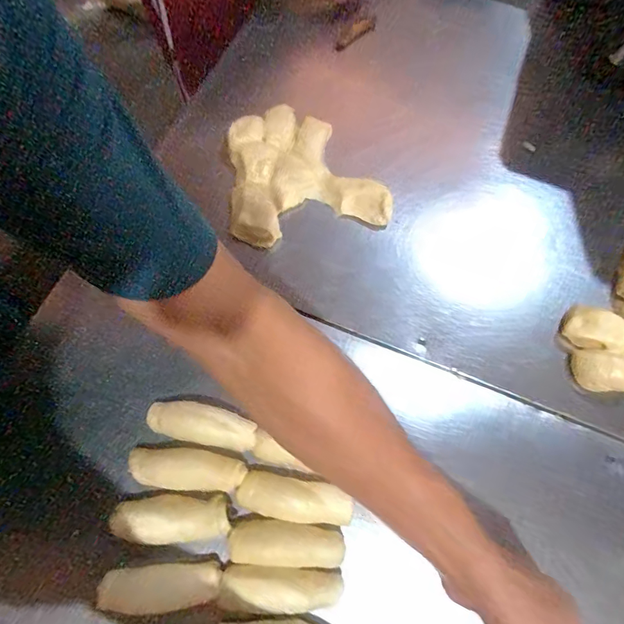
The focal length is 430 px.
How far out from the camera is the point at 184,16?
2.410 feet

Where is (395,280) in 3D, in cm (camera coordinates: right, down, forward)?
(9.8, -3.7, 50.7)

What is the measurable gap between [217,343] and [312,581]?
0.246 meters

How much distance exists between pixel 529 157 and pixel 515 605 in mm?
830

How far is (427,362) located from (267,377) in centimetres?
25.6

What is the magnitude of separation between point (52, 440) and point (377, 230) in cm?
41.2

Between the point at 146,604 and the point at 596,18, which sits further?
the point at 596,18

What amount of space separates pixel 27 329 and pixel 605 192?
3.196 feet

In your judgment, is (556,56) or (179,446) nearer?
(179,446)

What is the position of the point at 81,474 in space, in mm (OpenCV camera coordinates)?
(-221, 156, 413)

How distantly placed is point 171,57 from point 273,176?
16.62 inches

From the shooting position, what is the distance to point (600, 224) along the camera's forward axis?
0.880 meters

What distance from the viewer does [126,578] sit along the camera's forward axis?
37.8 centimetres

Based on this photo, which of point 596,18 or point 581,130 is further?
point 581,130

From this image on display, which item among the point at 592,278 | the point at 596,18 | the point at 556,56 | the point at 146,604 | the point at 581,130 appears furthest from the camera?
the point at 581,130

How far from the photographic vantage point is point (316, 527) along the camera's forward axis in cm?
39.1

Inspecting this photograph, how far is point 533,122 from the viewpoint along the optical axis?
2.636 ft

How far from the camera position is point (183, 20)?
74.2cm

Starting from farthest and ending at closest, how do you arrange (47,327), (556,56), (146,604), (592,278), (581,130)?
(581,130)
(556,56)
(592,278)
(47,327)
(146,604)

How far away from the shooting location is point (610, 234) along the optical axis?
867 millimetres

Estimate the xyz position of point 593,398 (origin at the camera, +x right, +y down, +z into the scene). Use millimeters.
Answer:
(303, 93, 464)

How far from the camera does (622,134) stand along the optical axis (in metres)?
0.721

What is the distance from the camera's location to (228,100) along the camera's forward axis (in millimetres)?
833
